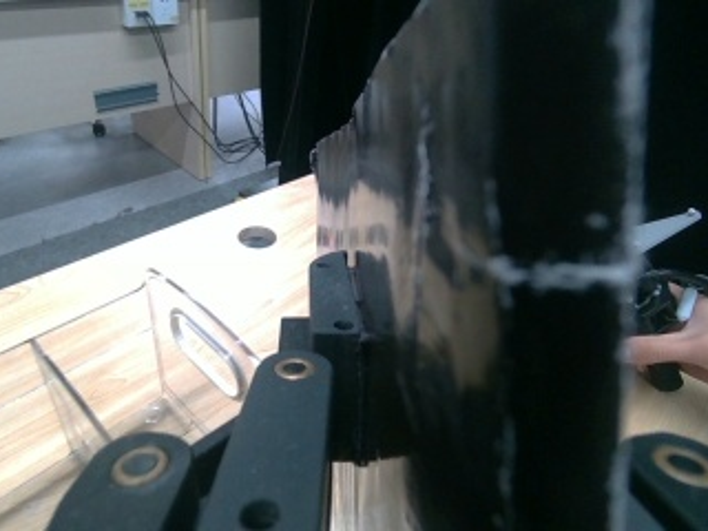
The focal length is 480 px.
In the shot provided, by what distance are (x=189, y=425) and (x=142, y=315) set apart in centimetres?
10.4

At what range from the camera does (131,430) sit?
1.211 ft

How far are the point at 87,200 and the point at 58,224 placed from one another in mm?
172

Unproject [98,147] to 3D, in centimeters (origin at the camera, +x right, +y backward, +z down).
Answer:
(-109.2, -195.3, -50.6)

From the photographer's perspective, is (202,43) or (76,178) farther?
(76,178)

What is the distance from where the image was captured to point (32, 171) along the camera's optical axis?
5.668 ft

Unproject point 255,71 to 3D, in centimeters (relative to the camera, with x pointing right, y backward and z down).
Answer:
(-38.1, -181.9, -74.6)

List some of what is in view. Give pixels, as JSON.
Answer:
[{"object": "clear rack", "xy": [63, 388]}, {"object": "magazine", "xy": [505, 277]}]

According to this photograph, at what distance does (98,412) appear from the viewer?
0.377 metres

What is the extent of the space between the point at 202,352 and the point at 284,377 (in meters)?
0.262

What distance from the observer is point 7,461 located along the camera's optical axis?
0.331 m

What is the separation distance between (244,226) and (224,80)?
132.3cm

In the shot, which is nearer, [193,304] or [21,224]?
[193,304]

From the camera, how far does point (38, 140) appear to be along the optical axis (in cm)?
191.7

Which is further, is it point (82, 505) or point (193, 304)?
point (193, 304)

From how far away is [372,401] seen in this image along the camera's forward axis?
8.7 cm

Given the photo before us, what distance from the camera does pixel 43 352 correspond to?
267mm

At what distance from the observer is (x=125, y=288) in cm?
49.6
